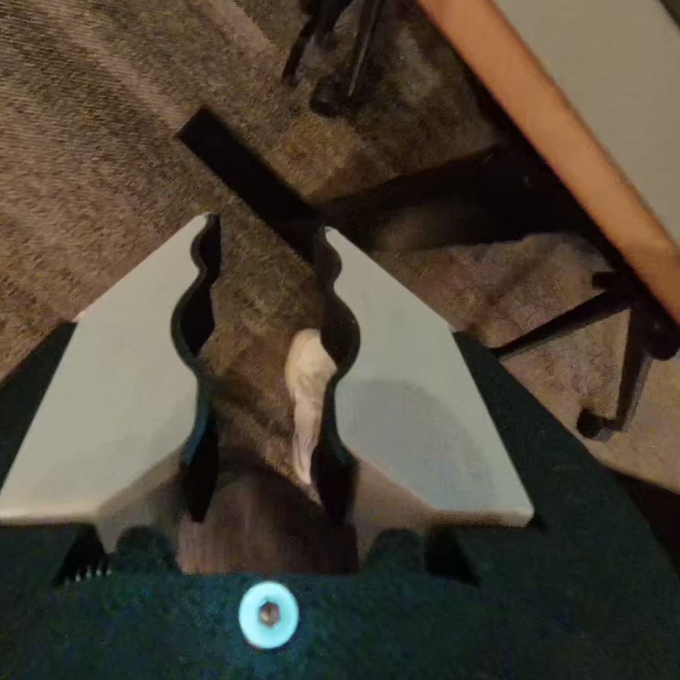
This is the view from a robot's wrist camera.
1. Figure out whether pixel (196,101) or pixel (448,392) is nearer the camera.
a: pixel (448,392)
b: pixel (196,101)
a: pixel (448,392)
2. Could you check if pixel (242,386) is closer to the camera than 2 m?
a: Yes
b: No
a: Yes
3. For this image, is the camera closer to pixel (298,48) or not, when compared with pixel (534,312)?
a: No
b: Yes
b: Yes
4. camera to pixel (587,467) distance pls
a: 0.078 m
b: 0.151 m
a: 0.078 m
5. If you stretched a string from pixel (448,392) straight to pixel (534,312), how long would it be?
a: 1.195 m
b: 0.647 m
a: 1.195 m
6. What's the z-distance of pixel (401,292) from the camera?
a: 0.045 m
b: 0.165 m
c: 0.107 m
d: 0.070 m
c: 0.107 m
7. Find the distance between pixel (587,467) and pixel (401,292).
a: 0.046 m
b: 0.069 m
c: 0.030 m
d: 0.105 m
a: 0.046 m
